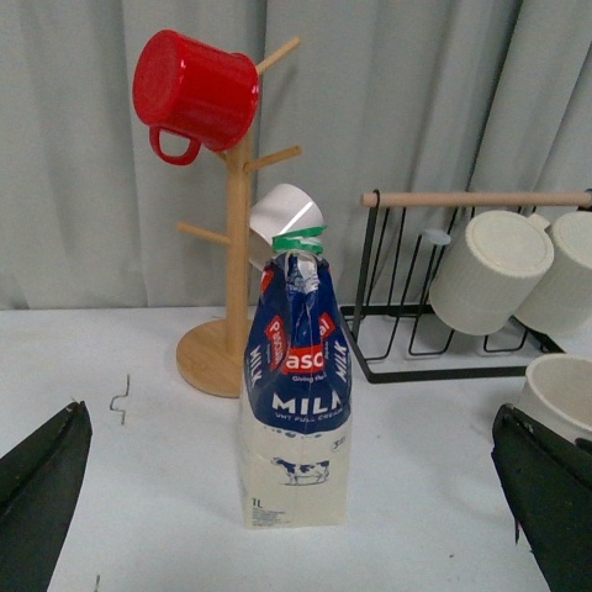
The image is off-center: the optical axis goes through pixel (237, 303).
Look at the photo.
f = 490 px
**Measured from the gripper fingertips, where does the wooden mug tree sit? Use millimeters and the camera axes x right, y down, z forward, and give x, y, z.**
(-39, 32, 415)

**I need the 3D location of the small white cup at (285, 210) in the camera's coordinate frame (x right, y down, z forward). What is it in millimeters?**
(45, -88, 465)

